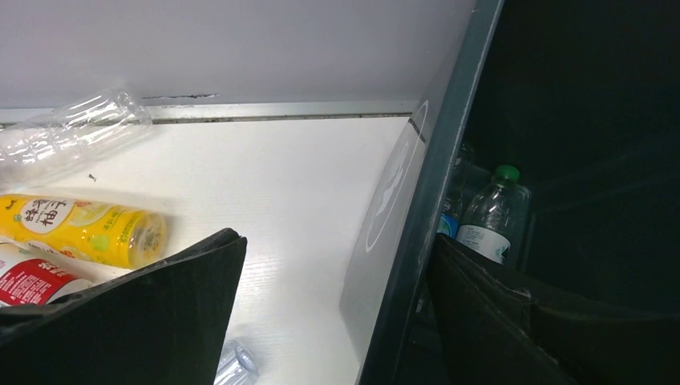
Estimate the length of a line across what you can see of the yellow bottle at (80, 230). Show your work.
True span ≈ 6.3 cm
Edge pixels: (77, 258), (85, 200)
Apparent span = √((85 − 77)² + (258 − 200)²) = 59 px
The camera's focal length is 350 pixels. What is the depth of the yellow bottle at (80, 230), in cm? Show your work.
Distance from the camera = focal length × true span ÷ apparent span = 350 × 6.3 ÷ 59 = 37.4 cm
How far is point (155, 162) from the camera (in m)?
0.450
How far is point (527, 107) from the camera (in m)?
0.370
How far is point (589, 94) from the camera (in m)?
0.319
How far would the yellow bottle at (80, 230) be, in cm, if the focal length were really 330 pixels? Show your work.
Distance from the camera = focal length × true span ÷ apparent span = 330 × 6.3 ÷ 59 = 35.2 cm
